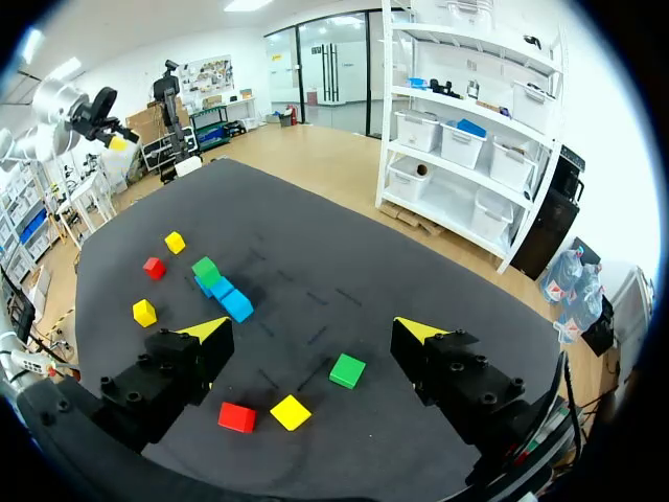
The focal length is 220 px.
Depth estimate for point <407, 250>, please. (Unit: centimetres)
37.9
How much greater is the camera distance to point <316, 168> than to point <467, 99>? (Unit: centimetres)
140.9
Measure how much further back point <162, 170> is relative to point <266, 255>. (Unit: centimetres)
201.9
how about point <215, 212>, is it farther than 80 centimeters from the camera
No.
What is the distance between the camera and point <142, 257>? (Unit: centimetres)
38.7
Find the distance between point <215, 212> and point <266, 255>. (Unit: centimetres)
21.5
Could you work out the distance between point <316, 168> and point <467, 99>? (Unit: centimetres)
167.6
